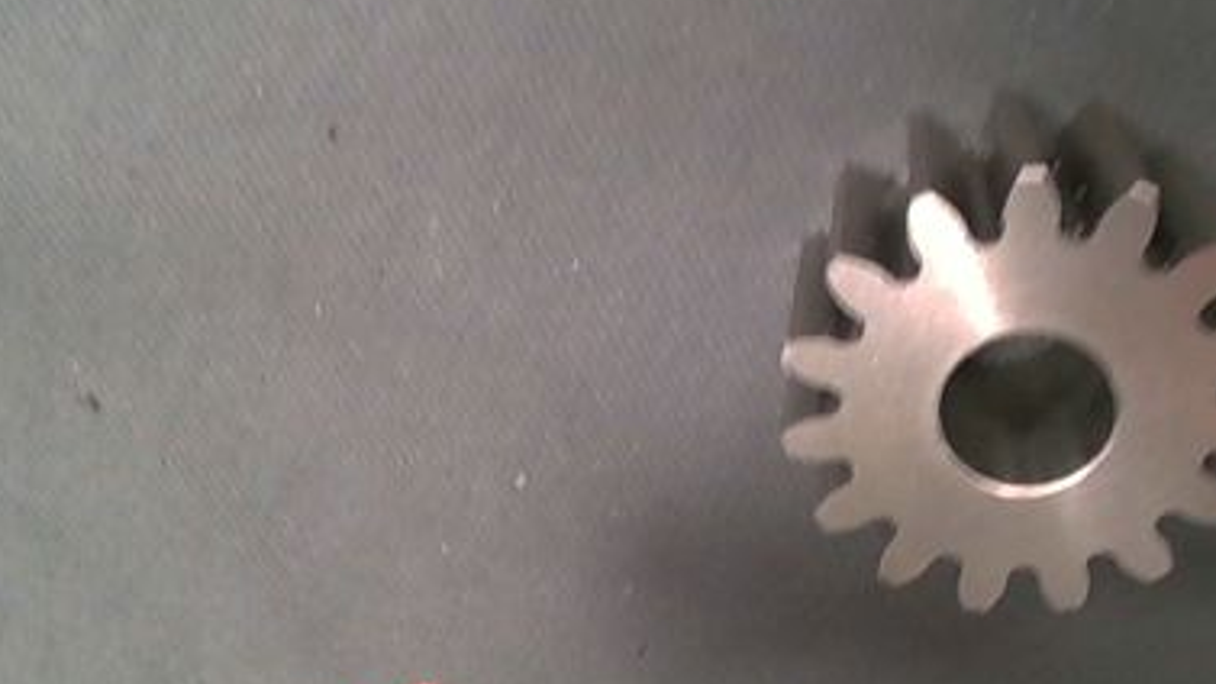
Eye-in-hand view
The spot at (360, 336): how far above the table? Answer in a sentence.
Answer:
Its height is 0.000 meters.
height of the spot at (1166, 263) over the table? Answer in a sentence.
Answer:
It's 0.022 meters up.
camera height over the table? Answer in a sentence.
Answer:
The camera is at 0.118 meters.
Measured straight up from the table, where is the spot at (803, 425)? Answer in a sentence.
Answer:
It's 0.024 meters up.
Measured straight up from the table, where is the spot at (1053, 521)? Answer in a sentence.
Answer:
It's 0.025 meters up.
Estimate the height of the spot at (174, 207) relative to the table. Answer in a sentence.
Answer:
It's 0.000 meters up.
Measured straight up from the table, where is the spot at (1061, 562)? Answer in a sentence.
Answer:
Its height is 0.024 meters.
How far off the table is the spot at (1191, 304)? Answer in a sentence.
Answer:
It's 0.025 meters up.
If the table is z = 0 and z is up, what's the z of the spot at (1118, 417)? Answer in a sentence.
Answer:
It's 0.025 meters up.
